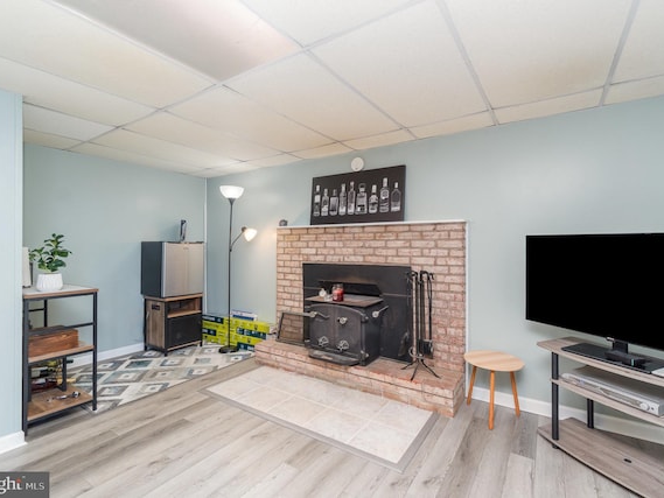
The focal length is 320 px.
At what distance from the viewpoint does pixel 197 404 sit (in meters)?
2.83

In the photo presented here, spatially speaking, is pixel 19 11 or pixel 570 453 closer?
pixel 19 11

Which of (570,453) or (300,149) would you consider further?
(300,149)

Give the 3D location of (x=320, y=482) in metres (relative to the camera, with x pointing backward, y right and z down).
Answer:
(-1.87, -0.06, 1.36)

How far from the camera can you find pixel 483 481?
6.10 feet

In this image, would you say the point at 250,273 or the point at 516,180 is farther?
the point at 250,273

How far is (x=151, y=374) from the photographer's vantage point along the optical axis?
3.47 metres

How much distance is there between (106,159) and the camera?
3981 mm

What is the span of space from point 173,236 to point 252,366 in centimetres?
230

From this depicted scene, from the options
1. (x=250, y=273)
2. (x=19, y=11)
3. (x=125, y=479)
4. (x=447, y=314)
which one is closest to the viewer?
(x=19, y=11)

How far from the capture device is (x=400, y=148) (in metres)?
3.28

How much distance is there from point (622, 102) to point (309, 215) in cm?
299

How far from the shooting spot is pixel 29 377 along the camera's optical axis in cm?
236

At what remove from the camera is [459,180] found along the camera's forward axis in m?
2.96

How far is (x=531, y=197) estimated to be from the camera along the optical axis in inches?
103

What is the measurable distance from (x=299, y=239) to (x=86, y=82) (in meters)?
2.37

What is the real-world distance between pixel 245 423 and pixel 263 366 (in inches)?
44.6

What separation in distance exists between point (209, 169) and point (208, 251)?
4.21 ft

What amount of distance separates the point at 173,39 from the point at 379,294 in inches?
102

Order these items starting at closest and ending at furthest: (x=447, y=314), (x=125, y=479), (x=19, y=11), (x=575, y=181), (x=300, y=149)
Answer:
1. (x=19, y=11)
2. (x=125, y=479)
3. (x=575, y=181)
4. (x=447, y=314)
5. (x=300, y=149)

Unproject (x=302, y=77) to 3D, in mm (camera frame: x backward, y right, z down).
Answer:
(-1980, -175, -1055)

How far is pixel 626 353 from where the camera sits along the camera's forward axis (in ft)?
6.23

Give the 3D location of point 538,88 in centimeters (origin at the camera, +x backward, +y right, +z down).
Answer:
(-208, 137, -107)
